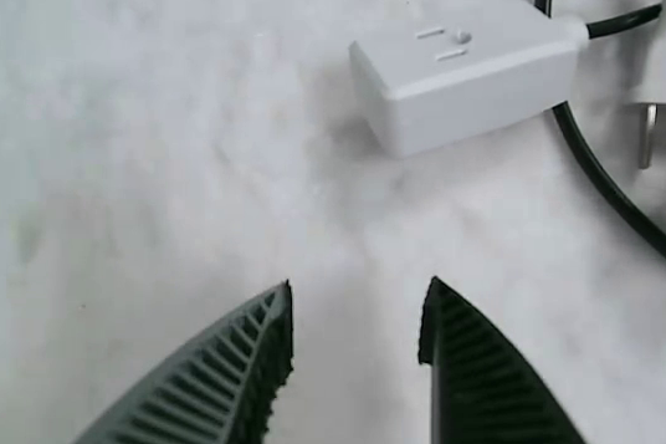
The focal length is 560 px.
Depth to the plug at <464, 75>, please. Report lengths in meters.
~0.115m.
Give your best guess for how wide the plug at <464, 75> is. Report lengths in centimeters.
~2.9cm.
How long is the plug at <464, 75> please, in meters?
~0.052m.
